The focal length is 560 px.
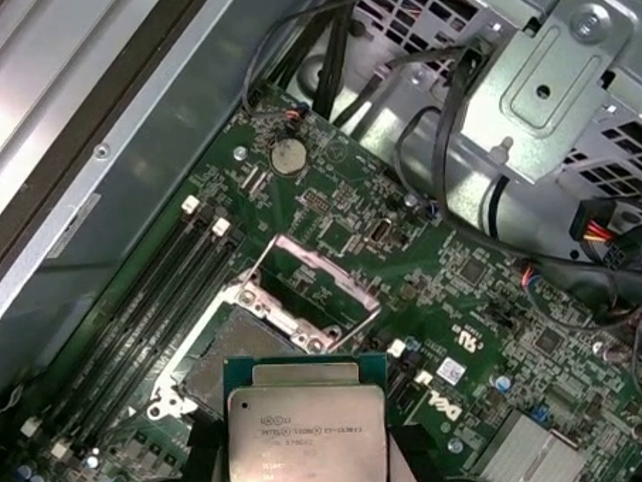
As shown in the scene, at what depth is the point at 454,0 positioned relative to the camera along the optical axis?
0.26 metres

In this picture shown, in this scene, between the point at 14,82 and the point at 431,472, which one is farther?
the point at 14,82

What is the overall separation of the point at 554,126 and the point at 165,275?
21.0cm

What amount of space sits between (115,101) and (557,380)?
0.28 metres

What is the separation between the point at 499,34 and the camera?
25.9 centimetres

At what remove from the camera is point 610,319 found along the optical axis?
327 millimetres

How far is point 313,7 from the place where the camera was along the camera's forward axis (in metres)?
0.30

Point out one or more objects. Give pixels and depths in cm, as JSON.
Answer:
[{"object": "held chip", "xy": [306, 454], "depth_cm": 14.7}]

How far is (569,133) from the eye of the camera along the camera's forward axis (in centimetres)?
24.8

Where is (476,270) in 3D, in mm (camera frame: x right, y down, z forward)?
(88, 16, 328)

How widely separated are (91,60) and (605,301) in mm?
342

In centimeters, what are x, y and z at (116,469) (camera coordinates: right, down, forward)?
(-11.4, 12.8, 30.6)

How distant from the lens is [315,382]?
0.506 feet

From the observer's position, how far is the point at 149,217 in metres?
0.30

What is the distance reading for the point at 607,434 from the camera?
332mm

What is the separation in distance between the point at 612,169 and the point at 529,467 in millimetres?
168

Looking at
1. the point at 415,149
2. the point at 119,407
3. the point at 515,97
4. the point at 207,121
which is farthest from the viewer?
the point at 415,149

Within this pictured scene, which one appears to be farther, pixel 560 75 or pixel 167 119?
pixel 560 75
